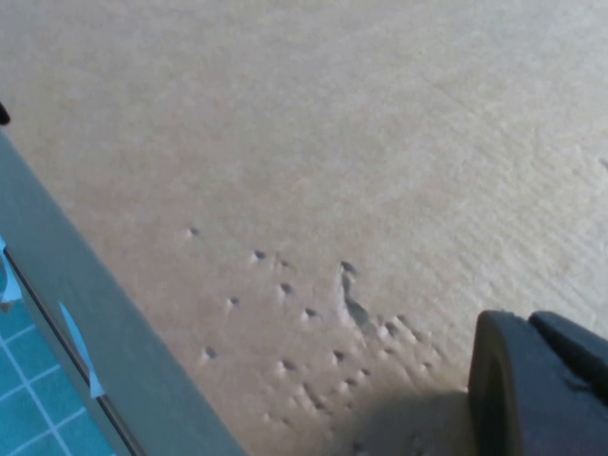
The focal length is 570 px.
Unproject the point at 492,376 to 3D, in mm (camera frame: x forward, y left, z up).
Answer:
(101, -34, -25)

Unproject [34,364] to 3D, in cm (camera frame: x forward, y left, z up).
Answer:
(37.2, 16.9, -8.3)

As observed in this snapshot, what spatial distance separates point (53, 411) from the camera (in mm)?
357

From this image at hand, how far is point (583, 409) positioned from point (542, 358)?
1.5 centimetres

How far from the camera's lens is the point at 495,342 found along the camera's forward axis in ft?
0.34

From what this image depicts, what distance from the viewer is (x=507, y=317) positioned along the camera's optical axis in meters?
0.11

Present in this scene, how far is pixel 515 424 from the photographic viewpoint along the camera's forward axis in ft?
0.25

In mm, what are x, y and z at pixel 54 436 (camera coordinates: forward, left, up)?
(348, 146, -121)

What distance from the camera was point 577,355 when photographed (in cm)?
9.5

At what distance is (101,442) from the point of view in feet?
1.14

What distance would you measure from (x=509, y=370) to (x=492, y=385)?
0.41 inches

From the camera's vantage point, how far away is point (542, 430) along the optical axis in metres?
0.07

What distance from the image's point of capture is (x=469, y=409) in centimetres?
11.2

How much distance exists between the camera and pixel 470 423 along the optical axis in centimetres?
11.0

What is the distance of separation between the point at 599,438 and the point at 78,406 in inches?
13.56
